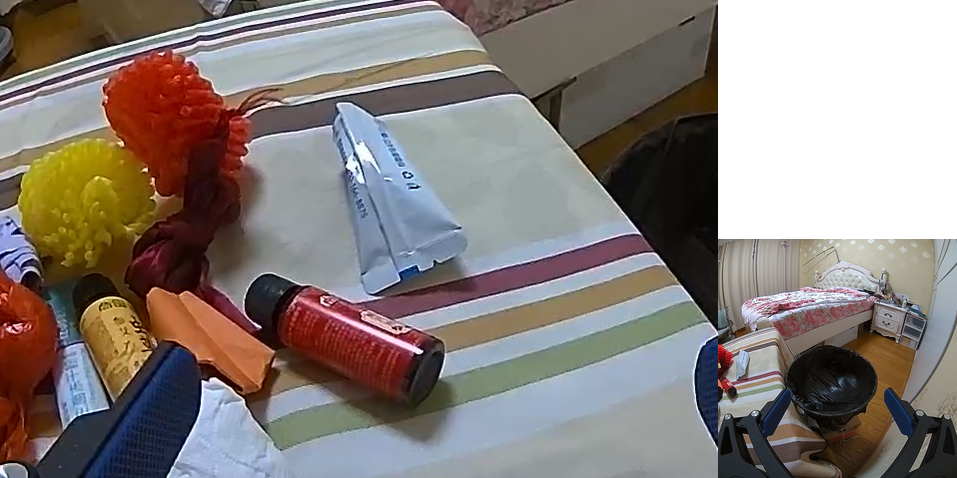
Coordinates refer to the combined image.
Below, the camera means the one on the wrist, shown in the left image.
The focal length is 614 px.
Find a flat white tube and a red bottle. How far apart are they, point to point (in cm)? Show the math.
Flat white tube: pixel (392, 194), depth ≈ 23.7 cm
Red bottle: pixel (352, 336), depth ≈ 18.2 cm
Gap in the image plane ≈ 4.3 cm
Depth gap = 23.7 − 18.2 = 5.5 cm
Straight-line distance = √(gap in the image plane² + depth gap²) = √(4.3² + 5.5²) = 7.0 cm
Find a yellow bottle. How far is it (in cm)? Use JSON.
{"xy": [112, 329], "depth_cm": 17.4}
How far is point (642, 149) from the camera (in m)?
0.41
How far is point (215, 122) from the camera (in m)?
0.23
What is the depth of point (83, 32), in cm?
208.7
